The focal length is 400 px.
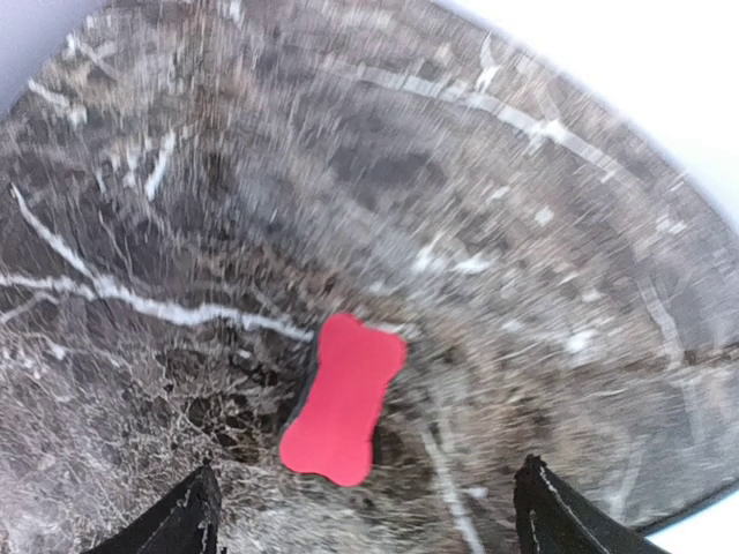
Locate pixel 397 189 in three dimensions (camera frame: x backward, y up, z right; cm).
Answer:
(-21.5, 4.9, 2.1)

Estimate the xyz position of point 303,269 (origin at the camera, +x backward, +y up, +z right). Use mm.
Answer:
(-190, 4, -27)

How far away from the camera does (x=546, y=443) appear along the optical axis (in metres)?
0.198

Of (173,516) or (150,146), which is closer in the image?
(173,516)

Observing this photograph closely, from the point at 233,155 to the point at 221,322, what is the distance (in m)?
0.088

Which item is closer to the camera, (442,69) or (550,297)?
(550,297)

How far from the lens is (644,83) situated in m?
0.287

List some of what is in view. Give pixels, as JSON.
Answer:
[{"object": "red eraser", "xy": [343, 399]}]

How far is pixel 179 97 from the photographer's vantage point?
19.7 centimetres

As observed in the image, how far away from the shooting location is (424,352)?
0.637ft

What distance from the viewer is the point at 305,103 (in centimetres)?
21.6

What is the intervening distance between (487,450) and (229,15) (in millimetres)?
317

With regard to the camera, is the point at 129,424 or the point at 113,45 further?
the point at 113,45

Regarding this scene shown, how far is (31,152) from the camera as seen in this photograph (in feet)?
0.546

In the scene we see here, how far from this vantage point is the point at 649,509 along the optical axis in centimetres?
20.5

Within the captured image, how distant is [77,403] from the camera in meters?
0.145

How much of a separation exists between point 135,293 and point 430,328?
0.146 m

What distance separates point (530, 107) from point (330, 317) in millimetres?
226
